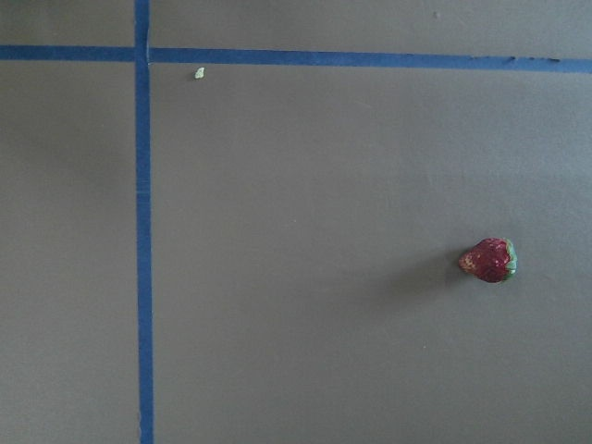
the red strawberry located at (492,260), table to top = 3.1 cm
